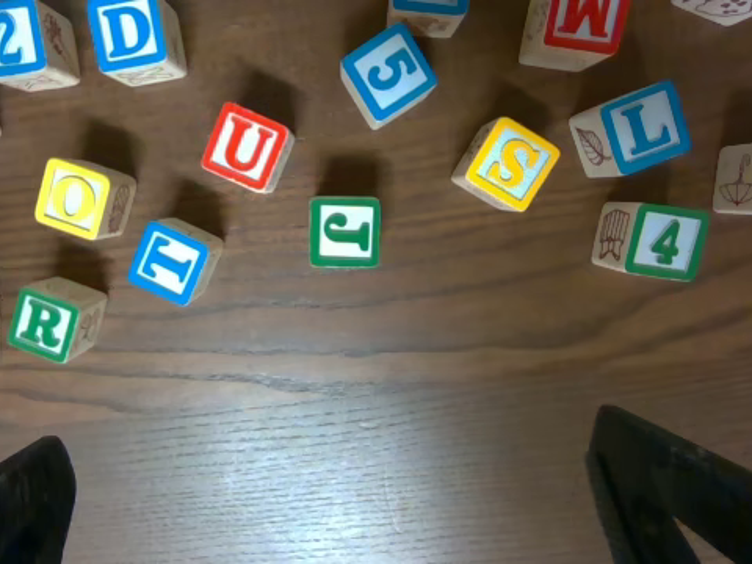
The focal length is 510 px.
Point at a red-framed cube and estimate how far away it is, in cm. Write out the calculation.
Position in the image: (251, 141)
Opposite edges: (211, 133), (284, 165)
Size in pixels = √((284 − 211)² + (165 − 133)²) = 80 px
True size ≈ 3.4 cm
Depth = focal length × true size ÷ size in pixels = 510 × 3.4 ÷ 80 = 21.7 cm
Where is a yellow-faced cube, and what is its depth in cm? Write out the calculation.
Position in the image: (88, 193)
Opposite edges: (74, 234), (95, 165)
Size in pixels = √((95 − 74)² + (234 − 165)²) = 72 px
True size ≈ 3.2 cm
Depth = focal length × true size ÷ size in pixels = 510 × 3.2 ÷ 72 = 22.7 cm
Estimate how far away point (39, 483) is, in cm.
8.5
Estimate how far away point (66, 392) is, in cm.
27.2
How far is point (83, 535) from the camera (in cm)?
28.6
